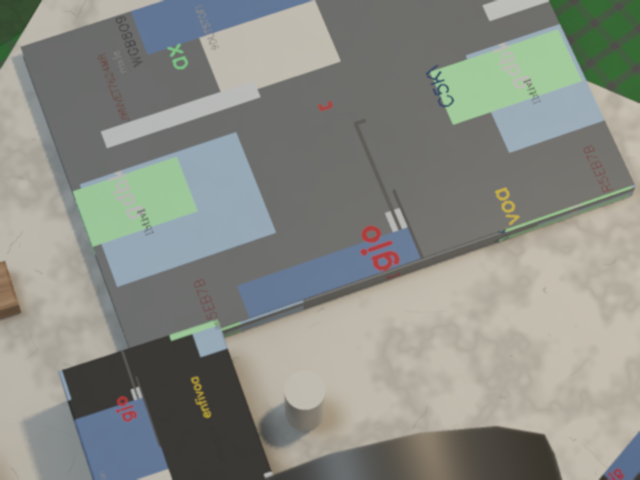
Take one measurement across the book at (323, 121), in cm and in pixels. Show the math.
Physical span ≈ 23.7 cm
Edges: (77, 207), (565, 37)
Apparent span = √((565 - 77)² + (207 - 37)²) = 517 px
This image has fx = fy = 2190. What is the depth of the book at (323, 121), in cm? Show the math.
Distance = focal length · physical span / apparent span = 2190 · 23.7 / 517 = 100.4 cm
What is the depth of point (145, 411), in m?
0.907
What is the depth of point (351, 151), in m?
0.985
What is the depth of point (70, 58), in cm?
100.1
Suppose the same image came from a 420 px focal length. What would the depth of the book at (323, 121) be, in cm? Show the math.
Distance = focal length · physical span / apparent span = 420 · 23.7 / 517 = 19.3 cm
